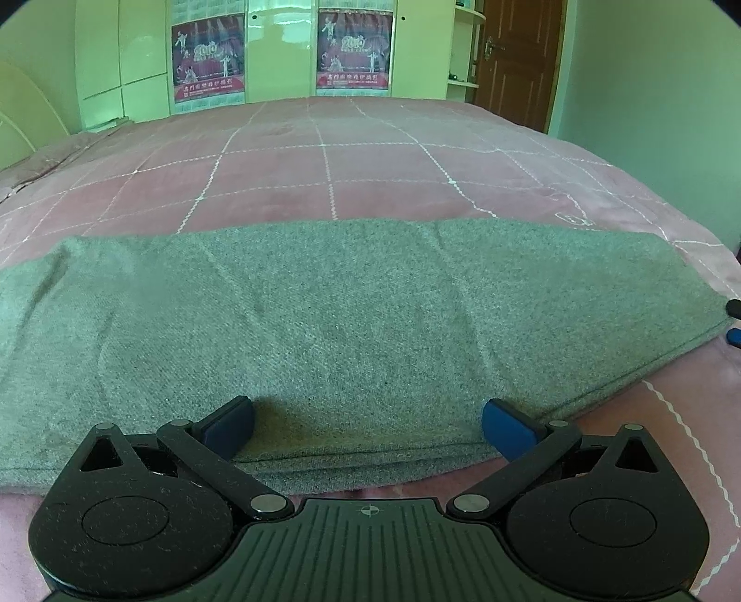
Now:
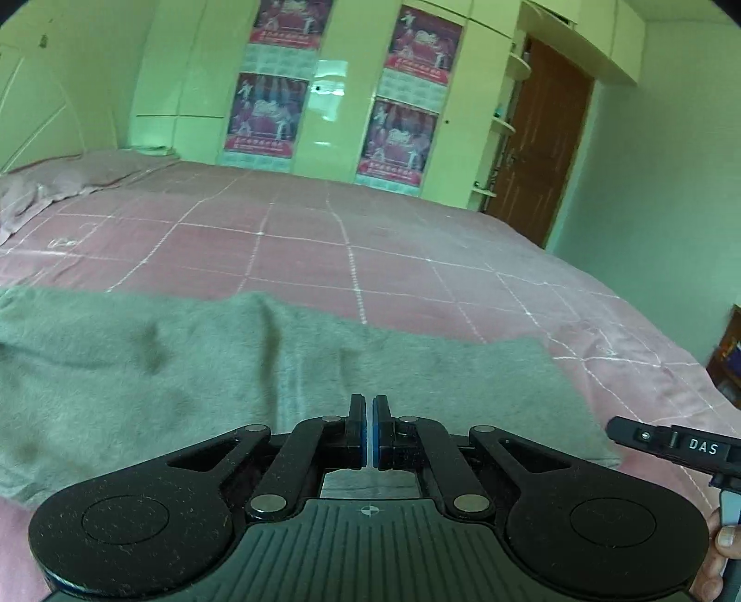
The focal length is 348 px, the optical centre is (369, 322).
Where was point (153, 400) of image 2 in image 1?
out of view
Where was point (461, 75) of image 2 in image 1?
out of view
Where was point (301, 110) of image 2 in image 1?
[243, 43]
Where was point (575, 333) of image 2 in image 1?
[527, 200]
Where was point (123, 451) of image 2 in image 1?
out of view
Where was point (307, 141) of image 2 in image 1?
[257, 70]
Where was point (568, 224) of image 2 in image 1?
[568, 109]
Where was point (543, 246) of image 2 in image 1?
[544, 134]
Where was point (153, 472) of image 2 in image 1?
on the gripper
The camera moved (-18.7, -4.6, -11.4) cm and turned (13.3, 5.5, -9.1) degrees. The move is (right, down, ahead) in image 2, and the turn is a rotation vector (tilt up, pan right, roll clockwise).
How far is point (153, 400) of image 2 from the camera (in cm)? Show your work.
Same point in image 1: out of view, so can't triangulate
Depth ≈ 19.8 cm
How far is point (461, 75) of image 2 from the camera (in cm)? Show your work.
Same point in image 1: out of view, so can't triangulate
Depth ≈ 157.8 cm
